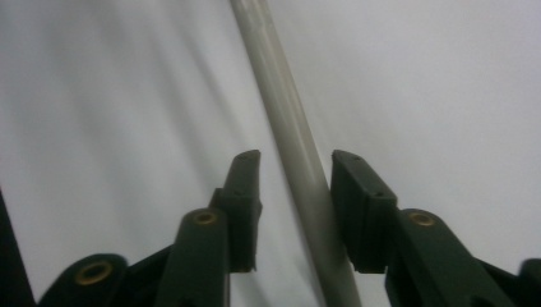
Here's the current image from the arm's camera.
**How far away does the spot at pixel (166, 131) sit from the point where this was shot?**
18.5 cm

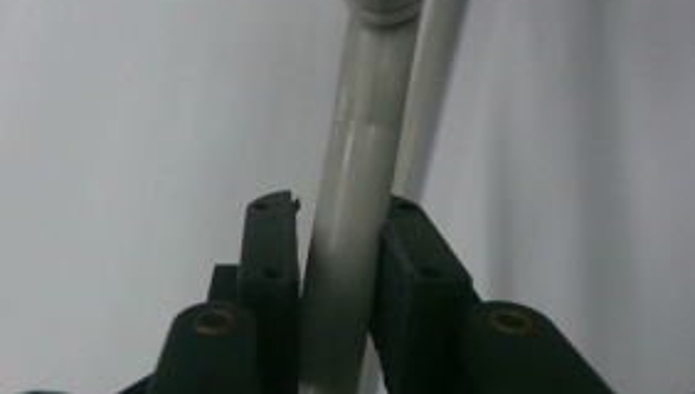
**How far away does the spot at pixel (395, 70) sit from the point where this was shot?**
9.5 cm

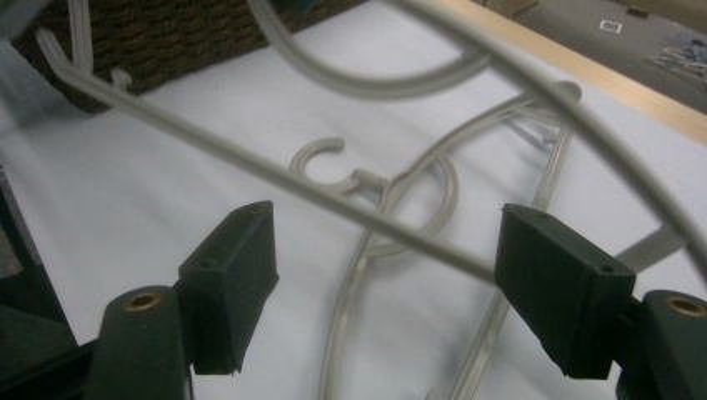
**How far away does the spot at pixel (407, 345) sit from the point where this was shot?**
22.0 cm

